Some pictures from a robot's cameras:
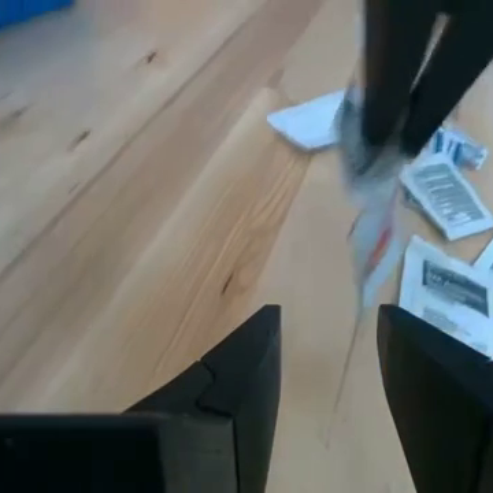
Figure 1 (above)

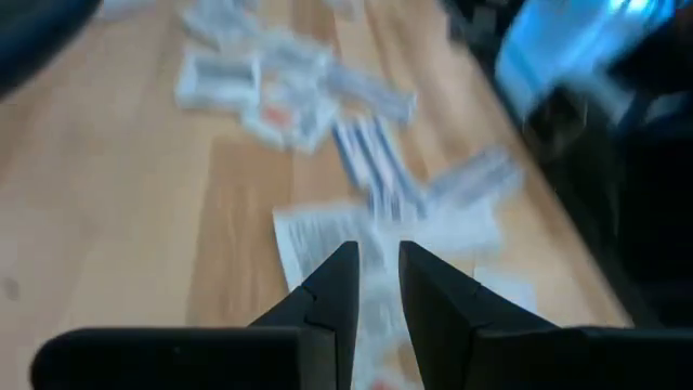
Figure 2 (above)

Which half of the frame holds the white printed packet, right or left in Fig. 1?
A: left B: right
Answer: B
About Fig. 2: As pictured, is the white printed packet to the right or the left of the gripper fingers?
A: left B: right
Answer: A
